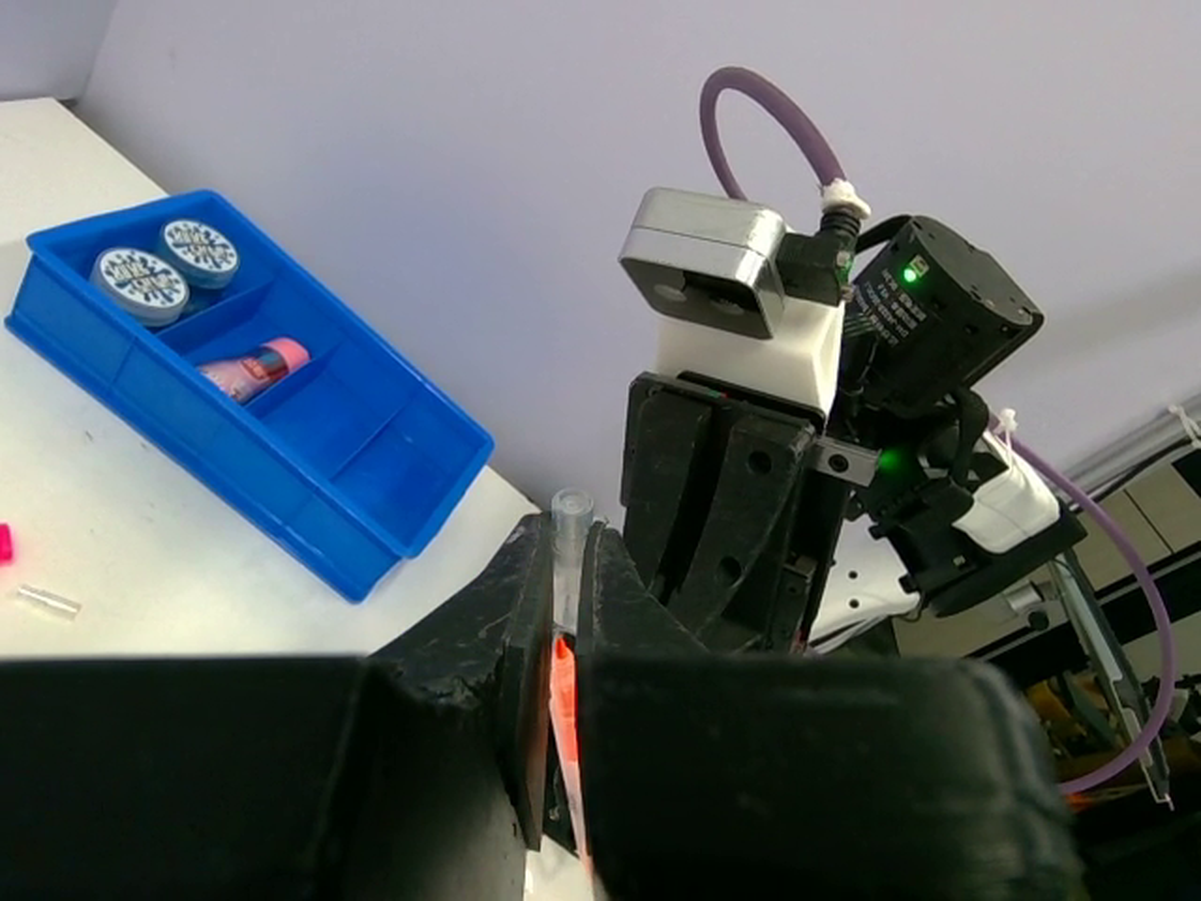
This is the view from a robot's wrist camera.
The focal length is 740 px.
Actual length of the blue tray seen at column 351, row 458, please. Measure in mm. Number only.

344

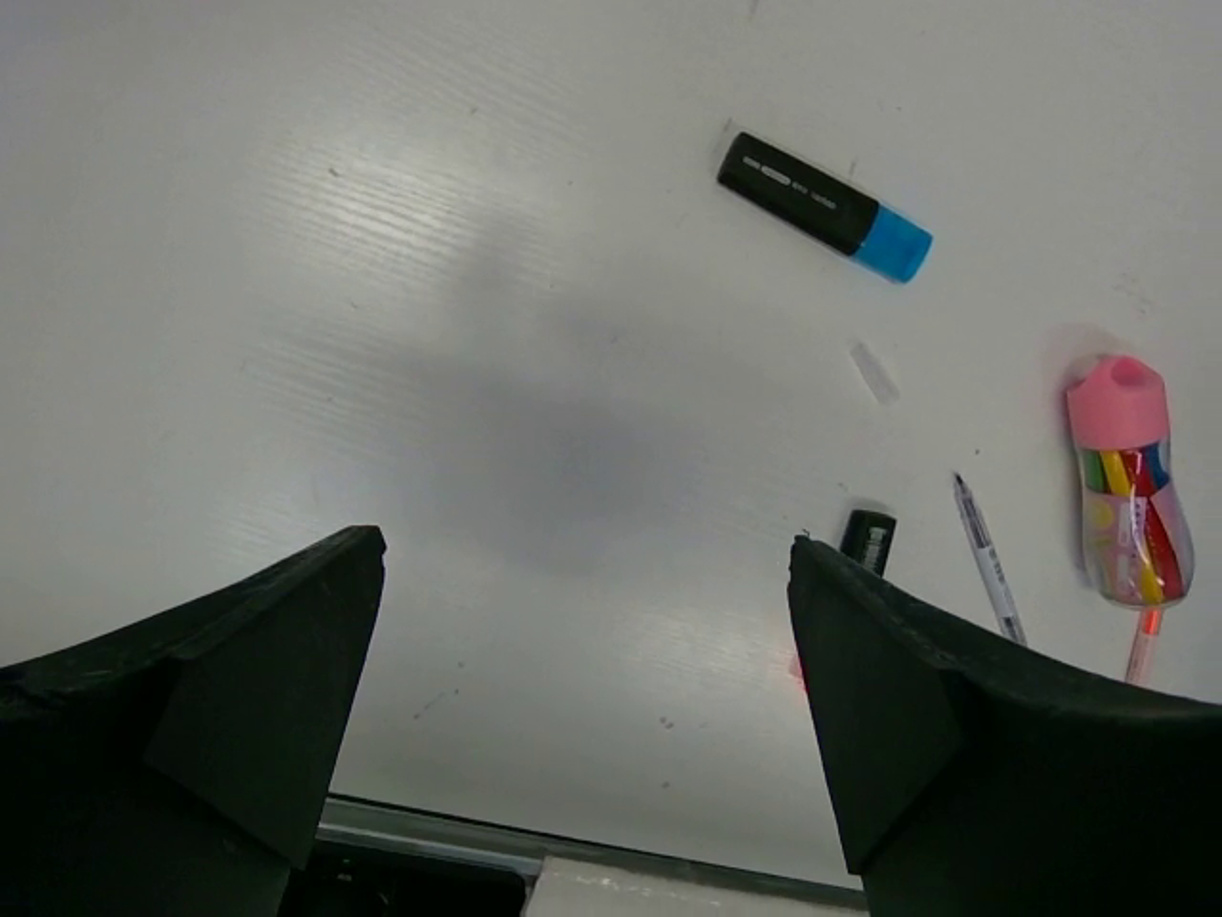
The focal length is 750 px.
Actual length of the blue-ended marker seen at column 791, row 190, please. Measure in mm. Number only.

107

